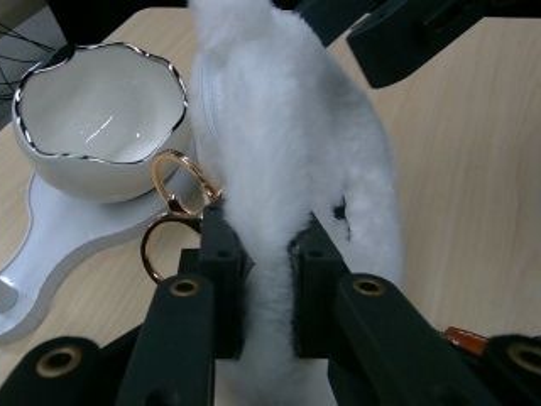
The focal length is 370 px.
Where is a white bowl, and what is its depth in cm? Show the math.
Pixel: (102, 104)
Endpoints: (93, 46), (109, 201)
Size in pixels = √((109 − 93)² + (201 − 46)²) = 156 px
Actual size ≈ 11.9 cm
Distance from the camera = focal length × actual size / size in pixels = 370 × 11.9 / 156 = 28.2 cm
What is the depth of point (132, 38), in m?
0.53
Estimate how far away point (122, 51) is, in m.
0.28
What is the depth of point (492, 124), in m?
0.30
